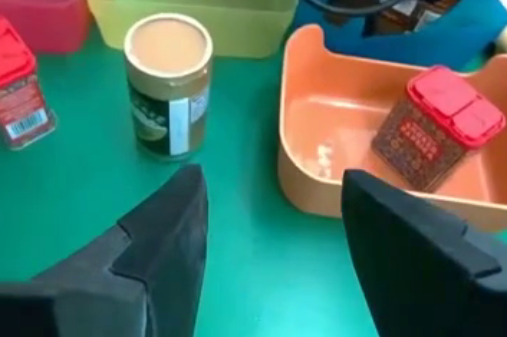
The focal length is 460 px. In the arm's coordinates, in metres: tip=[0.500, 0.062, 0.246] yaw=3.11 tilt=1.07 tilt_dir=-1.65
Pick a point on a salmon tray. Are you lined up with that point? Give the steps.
Salmon tray: pixel (343, 155)
Spot straight below the gripper: below the picture
Gap right in the picture ~ 0.102 m
Gap up in the picture ~ 0.168 m
Picture right, in the arm's axes = (cos(yaw), sin(yaw)) = (cos(3.11), sin(3.11)) = (-1.000, 0.032)
Picture up, in the arm's axes = (-sin(yaw), cos(yaw)) = (-0.032, -1.000)
Move = gap right * picture right + gap up * picture up = 0.102 * (-1.000, 0.032) + 0.168 * (-0.032, -1.000) = (-0.107, -0.165) m
Target = tip + move = (0.500, 0.062) + (-0.107, -0.165) = (0.393, -0.103) m
Length of the move = sqrt((-0.107)**2 + (-0.165)**2) = 0.197 m
Lined up (within 0.02 m)? 0.197 >= 0.02, so no
